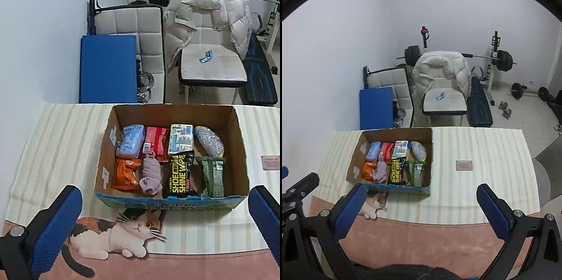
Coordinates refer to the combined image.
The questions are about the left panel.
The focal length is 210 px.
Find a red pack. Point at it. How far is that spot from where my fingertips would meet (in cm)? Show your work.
Where the fingertips would meet: at (161, 179), depth ≈ 13.1 cm
Red pack: at (155, 138), depth ≈ 58.5 cm
Ahead = object depth - fingertip depth = 58.5 - 13.1 = 45.4 cm
Right of the fingertips ≈ -1.7 cm
Down from the fingertips ≈ 0.3 cm
Distance = sqrt(ahead^2 + right^2 + down^2) = sqrt(45.4^2 + (-1.7)^2 + 0.3^2) = 45.4 cm
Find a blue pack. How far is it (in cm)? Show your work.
Pixel: (131, 140)
Edge pixels: (126, 159), (136, 124)
Span in the image = sqrt((136 - 126)^2 + (159 - 124)^2) = 36 px
Real span ≈ 10.4 cm
Distance from the camera = focal length * real span / span in the image = 210 * 10.4 / 36 = 60.7 cm
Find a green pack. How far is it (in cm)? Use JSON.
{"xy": [212, 177], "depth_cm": 49.4}
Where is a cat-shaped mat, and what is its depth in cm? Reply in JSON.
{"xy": [114, 232], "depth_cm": 47.5}
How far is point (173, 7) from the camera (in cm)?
124.0
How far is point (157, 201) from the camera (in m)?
0.428
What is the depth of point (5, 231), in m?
0.449
